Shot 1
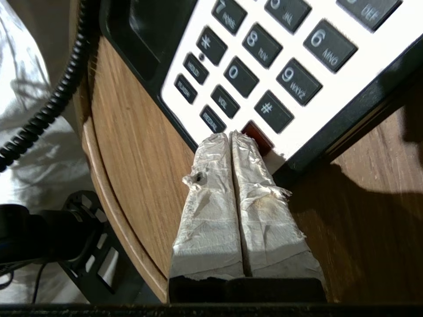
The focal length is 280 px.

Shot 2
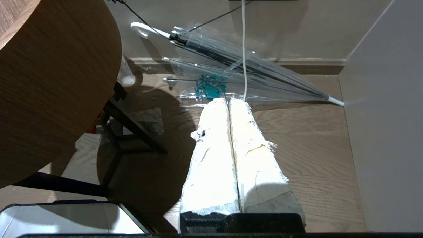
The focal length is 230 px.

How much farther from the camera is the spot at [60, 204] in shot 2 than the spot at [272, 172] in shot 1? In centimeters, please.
34.9 cm.
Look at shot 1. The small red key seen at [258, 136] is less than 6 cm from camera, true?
Nope.
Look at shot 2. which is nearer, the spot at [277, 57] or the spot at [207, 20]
The spot at [207, 20].
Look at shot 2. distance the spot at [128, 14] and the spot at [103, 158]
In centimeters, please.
47.1 cm.
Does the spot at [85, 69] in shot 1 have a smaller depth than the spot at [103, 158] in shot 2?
Yep.
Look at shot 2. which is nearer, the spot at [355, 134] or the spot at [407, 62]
The spot at [407, 62].
